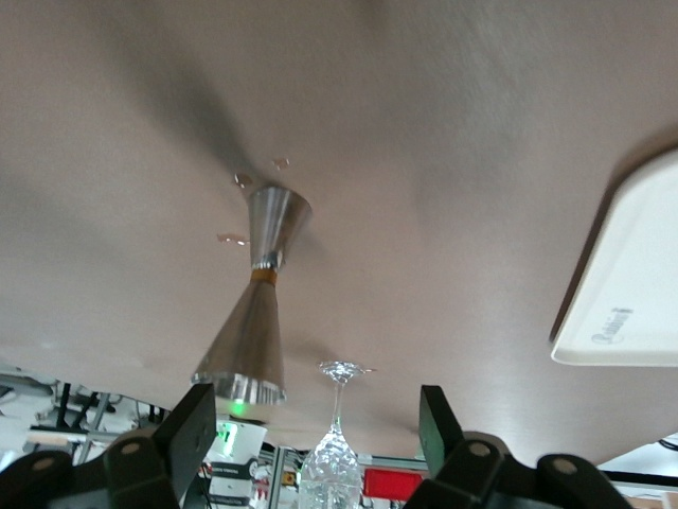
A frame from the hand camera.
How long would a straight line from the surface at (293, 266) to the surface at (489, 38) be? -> Estimated: 0.217m.
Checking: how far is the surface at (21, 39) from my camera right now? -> The camera is 0.172m from the surface at (21, 39).
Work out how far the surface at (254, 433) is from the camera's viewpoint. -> That's 1.168m.
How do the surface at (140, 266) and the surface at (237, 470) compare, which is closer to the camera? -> The surface at (140, 266) is nearer the lens.
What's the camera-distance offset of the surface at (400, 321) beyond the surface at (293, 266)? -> About 0.077m further away.
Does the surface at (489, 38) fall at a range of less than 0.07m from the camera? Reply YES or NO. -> NO
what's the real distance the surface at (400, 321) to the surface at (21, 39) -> Roughly 0.339m in a straight line.
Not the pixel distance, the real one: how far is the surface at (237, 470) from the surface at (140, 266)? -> approx 0.965m
